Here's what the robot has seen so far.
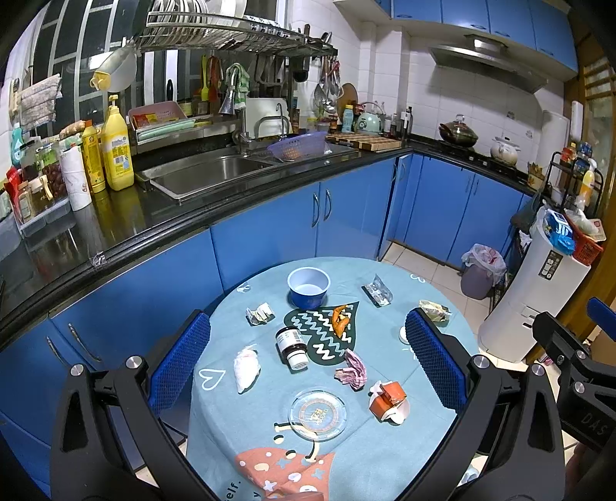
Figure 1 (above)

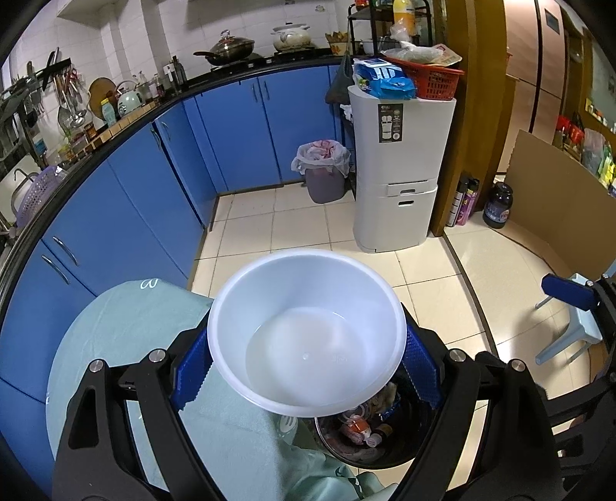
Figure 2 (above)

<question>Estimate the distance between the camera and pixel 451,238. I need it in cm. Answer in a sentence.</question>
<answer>Pixel 451,238 has a depth from the camera of 100.8 centimeters.</answer>
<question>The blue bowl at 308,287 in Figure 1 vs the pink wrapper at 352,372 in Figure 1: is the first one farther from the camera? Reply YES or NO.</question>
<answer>YES</answer>
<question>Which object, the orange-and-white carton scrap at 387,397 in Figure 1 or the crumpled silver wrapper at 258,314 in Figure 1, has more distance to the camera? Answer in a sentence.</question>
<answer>In terms of distance to the camera, between the orange-and-white carton scrap at 387,397 in Figure 1 and the crumpled silver wrapper at 258,314 in Figure 1 the larger belongs to the crumpled silver wrapper.</answer>
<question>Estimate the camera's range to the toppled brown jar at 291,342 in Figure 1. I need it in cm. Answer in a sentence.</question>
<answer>The toppled brown jar at 291,342 in Figure 1 sits 35.4 centimeters from the camera.</answer>
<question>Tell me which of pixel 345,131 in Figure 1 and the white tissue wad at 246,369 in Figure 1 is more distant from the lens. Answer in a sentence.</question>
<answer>Between the white tissue wad at 246,369 in Figure 1 and pixel 345,131 in Figure 1, the one that lies farther from the camera is pixel 345,131 in Figure 1.</answer>
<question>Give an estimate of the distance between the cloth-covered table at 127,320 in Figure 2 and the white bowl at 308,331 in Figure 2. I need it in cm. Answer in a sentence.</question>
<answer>The Euclidean distance from the cloth-covered table at 127,320 in Figure 2 to the white bowl at 308,331 in Figure 2 measures 35.4 centimeters.</answer>
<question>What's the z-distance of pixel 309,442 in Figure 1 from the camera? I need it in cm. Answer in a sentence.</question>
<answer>In camera coordinates, pixel 309,442 in Figure 1 has a depth of 24.8 centimeters.</answer>
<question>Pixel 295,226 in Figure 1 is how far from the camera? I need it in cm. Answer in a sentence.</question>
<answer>The scene depth at pixel 295,226 in Figure 1 is 67.2 centimeters.</answer>
